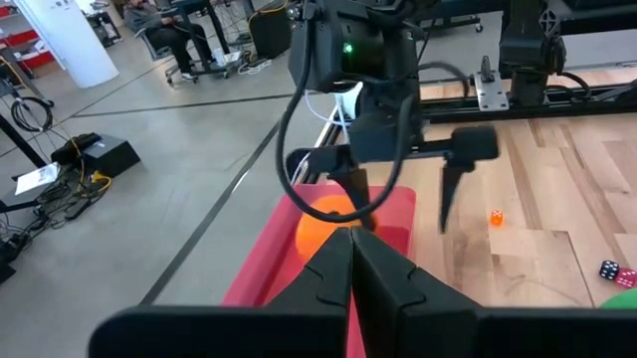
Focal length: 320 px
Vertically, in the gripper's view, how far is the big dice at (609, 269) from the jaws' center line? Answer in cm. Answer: That's 14.2 cm down, gripper frame.
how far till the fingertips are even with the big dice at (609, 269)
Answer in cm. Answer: 18.3 cm along the approach axis.
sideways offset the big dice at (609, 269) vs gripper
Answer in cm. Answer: 28.6 cm to the right, roughly.
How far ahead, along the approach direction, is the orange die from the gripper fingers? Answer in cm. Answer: Something like 28.1 cm.
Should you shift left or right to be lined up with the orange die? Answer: Right, that's it.
